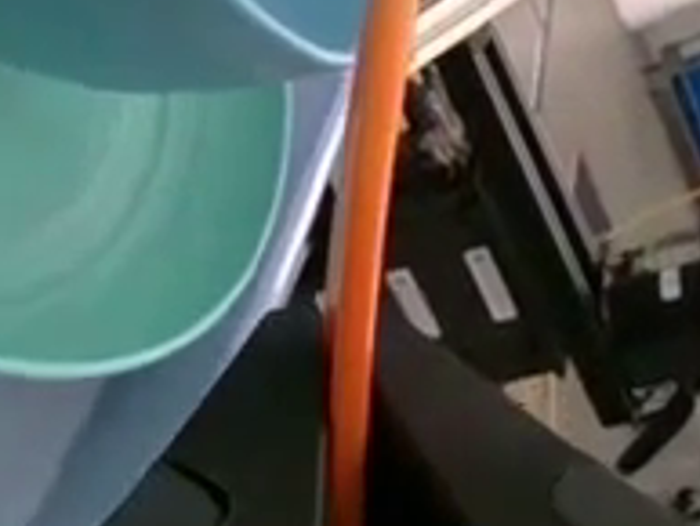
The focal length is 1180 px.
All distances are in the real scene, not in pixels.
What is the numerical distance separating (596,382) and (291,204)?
387 mm

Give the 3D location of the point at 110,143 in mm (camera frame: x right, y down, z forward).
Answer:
(-53, -26, 255)

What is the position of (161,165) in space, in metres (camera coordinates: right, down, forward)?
(-0.044, -0.023, 0.267)

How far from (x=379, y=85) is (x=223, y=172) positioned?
7.41 inches

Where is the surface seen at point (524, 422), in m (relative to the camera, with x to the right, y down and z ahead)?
(0.012, 0.011, 0.084)

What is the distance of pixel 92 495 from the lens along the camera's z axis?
0.733ft

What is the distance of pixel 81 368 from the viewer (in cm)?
18.1

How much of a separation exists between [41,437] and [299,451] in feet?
0.52

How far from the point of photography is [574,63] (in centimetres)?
487.0

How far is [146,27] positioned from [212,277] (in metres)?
0.08

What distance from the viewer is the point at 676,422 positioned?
69.9 centimetres

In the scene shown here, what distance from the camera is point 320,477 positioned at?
0.249 feet

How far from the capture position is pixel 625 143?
499.6 cm

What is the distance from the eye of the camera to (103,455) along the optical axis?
9.13 inches

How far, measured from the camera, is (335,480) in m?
0.09

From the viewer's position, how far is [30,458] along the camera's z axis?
220 millimetres
